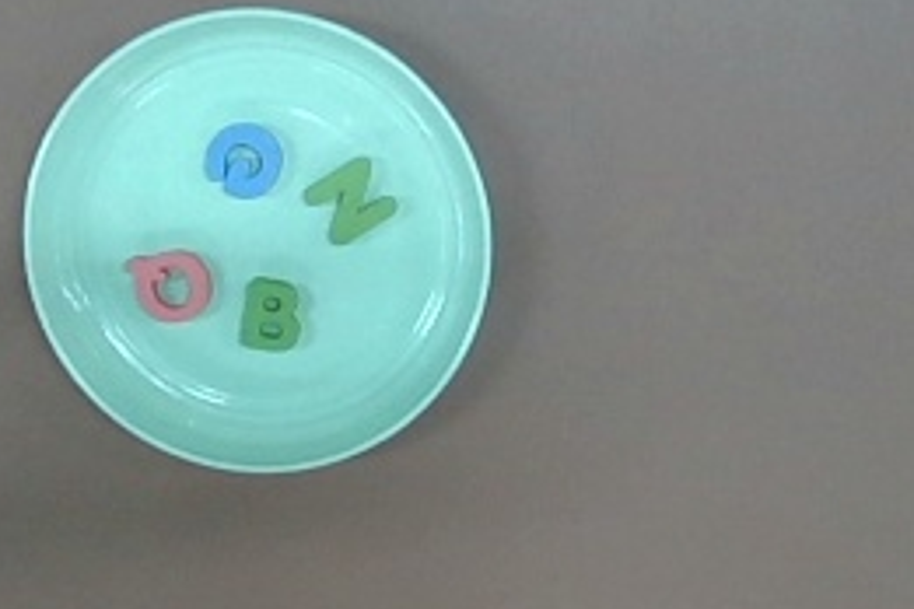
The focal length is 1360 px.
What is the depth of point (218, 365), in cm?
60.9
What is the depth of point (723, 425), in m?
0.621
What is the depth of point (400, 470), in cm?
62.6
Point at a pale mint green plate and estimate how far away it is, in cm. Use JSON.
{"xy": [264, 316], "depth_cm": 59.9}
